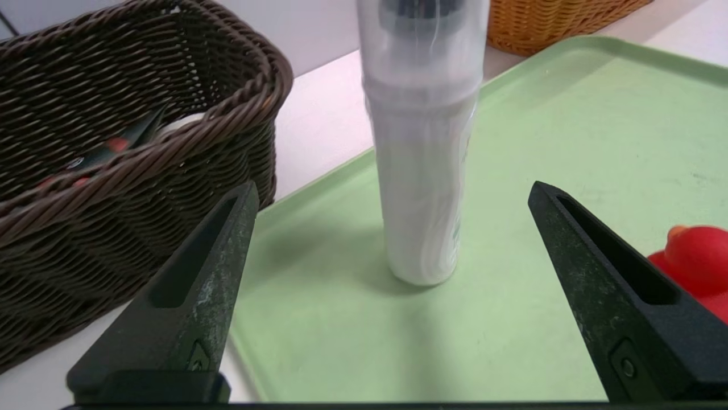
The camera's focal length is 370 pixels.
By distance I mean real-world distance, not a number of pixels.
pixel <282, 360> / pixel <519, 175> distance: 182 mm
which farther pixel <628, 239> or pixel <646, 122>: pixel <646, 122>
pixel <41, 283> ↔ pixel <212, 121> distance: 108 mm
